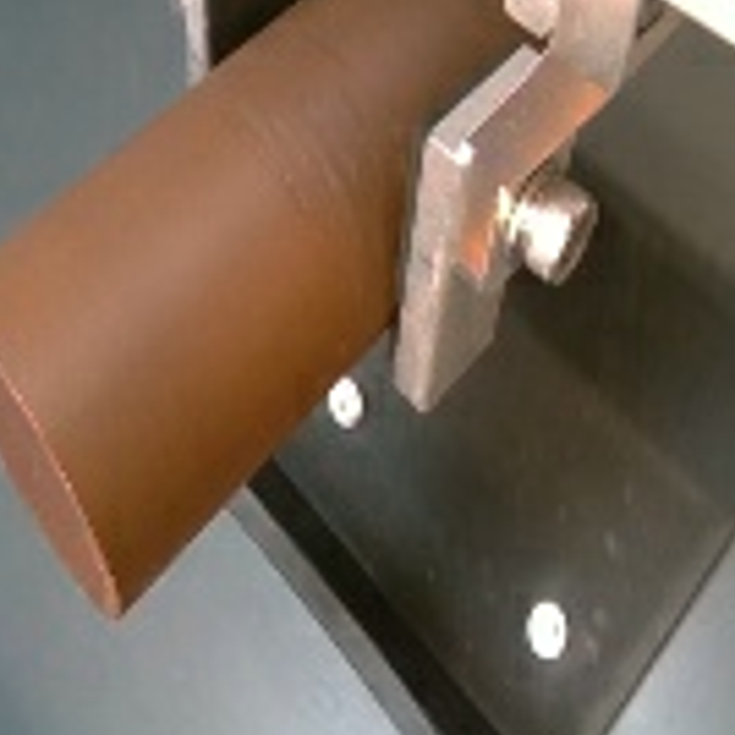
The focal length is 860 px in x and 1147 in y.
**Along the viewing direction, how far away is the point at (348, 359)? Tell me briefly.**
Maybe 13.6 centimetres.

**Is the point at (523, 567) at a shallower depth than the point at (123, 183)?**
no

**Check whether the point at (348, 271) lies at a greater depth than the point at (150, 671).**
no

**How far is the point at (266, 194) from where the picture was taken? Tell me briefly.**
Maybe 12.4 centimetres.

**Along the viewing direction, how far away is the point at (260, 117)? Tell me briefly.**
The point at (260, 117) sits about 12.9 centimetres away.

